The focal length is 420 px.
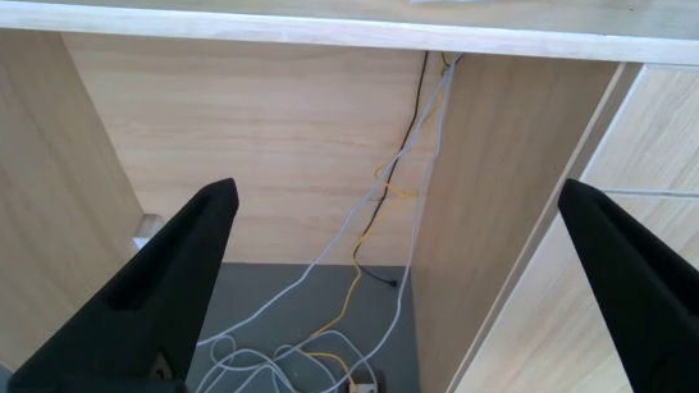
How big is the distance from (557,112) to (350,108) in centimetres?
53.9

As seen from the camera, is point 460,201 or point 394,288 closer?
point 460,201

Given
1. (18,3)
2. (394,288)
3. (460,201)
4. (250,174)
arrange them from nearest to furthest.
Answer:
(18,3), (460,201), (250,174), (394,288)

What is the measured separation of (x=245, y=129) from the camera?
963 millimetres

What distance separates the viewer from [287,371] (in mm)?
1089

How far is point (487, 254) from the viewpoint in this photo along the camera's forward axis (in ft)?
1.98

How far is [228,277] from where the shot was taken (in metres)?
1.27

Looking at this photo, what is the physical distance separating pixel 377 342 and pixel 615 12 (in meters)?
0.98

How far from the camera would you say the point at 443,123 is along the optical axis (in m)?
0.90

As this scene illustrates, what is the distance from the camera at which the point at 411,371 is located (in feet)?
3.57

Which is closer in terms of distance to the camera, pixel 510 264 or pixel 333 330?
pixel 510 264

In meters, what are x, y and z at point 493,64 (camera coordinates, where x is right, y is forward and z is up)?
(0.214, 0.629, 0.194)

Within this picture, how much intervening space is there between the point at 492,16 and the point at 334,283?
103.7 cm

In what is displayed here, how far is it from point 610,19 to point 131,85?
2.857 feet

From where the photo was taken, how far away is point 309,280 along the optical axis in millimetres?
1253

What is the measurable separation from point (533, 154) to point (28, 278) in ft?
2.77

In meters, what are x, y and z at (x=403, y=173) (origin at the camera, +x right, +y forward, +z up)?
(0.133, 1.020, 0.053)

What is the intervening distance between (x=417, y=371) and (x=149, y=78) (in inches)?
36.24

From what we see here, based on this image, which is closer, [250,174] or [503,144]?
[503,144]

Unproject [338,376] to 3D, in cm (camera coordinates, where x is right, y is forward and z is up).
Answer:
(-2.4, 107.9, -46.0)

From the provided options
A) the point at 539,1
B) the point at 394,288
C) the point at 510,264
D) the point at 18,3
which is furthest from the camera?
the point at 394,288

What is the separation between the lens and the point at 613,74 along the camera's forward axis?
0.32 metres

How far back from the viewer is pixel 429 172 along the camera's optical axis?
101.2 centimetres
